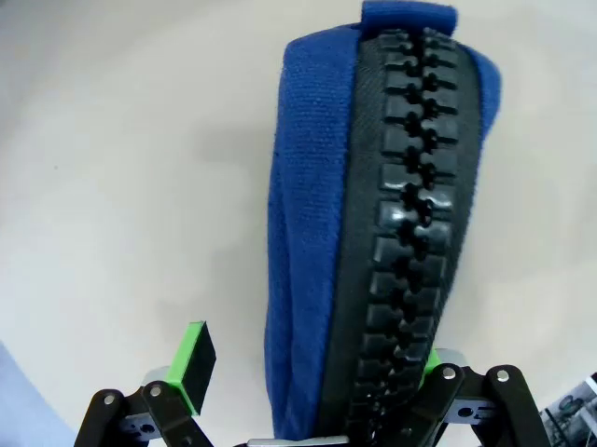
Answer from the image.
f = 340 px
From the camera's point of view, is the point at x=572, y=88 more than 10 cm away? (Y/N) Y.
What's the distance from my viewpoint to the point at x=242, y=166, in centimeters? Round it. Its depth is about 16 cm.
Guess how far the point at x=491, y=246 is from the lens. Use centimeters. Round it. The camera is 18 cm from the point at x=491, y=246.
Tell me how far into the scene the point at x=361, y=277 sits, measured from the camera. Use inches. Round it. That's 3 in.
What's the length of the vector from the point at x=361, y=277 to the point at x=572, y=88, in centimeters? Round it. About 20 cm apart.
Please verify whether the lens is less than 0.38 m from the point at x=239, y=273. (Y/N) Y.
